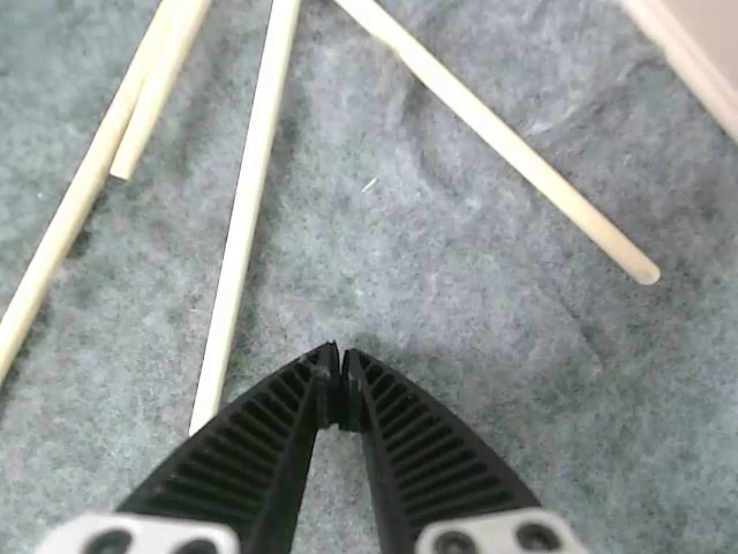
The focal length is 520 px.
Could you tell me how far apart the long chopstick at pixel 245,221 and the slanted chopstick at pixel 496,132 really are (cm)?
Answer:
6.3 centimeters
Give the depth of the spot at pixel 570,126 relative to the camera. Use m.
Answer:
0.127 meters
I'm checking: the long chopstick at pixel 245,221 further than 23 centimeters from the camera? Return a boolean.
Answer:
false
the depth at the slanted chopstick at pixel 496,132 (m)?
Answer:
0.125 meters
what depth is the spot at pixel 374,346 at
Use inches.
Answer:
5.1 inches
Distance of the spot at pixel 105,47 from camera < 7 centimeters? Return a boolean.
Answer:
false
